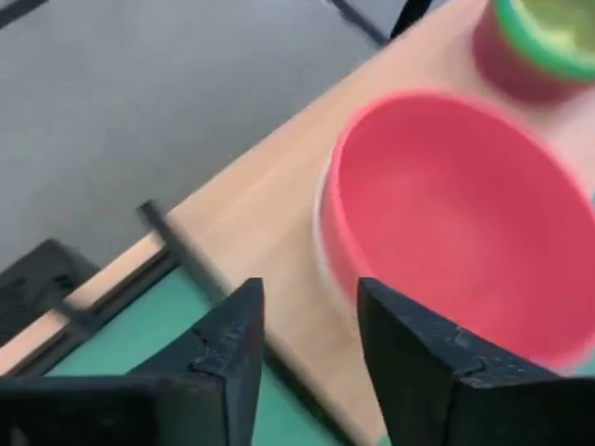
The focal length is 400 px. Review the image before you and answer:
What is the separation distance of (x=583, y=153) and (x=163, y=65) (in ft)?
4.161

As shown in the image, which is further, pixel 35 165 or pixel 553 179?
pixel 35 165

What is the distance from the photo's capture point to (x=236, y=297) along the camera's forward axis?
0.091 meters

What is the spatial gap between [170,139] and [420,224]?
3.605 feet

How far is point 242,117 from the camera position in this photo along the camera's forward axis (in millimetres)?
1279

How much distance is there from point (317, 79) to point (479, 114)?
121.5 centimetres

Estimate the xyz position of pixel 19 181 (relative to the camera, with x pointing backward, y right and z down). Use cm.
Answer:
(-111.3, -80.8, -12.1)

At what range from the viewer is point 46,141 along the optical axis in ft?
3.811

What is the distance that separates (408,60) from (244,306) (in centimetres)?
30.6

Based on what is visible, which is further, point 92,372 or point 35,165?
point 35,165

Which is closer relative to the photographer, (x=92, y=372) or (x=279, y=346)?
(x=279, y=346)

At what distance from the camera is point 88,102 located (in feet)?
4.010

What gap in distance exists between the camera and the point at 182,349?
0.212ft

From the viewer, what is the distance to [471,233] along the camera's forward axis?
0.260 meters

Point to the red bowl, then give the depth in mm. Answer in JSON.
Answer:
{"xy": [470, 236], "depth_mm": 259}

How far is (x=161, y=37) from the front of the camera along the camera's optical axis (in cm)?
133.2

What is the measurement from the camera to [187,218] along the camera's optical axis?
0.264 meters

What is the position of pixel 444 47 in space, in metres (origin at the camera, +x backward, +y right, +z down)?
(-0.341, 0.122, -0.146)
